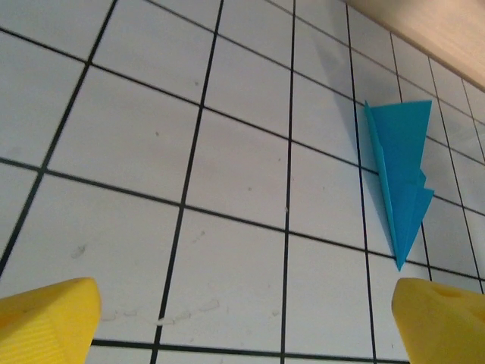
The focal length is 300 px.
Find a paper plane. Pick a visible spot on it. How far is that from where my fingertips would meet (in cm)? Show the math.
Where the fingertips would meet: pixel (245, 292), depth ≈ 9.4 cm
Paper plane: pixel (398, 125), depth ≈ 36.6 cm
Forward = object depth - fingertip depth = 36.6 - 9.4 = 27.2 cm
Right of the fingertips ≈ 19.2 cm
Down from the fingertips ≈ -10.6 cm
Total distance = sqrt(forward^2 + right^2 + down^2) = sqrt(27.2^2 + 19.2^2 + (-10.6)^2) = 34.9 cm
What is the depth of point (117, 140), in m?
0.233
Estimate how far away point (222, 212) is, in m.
0.253
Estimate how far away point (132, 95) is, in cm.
25.3
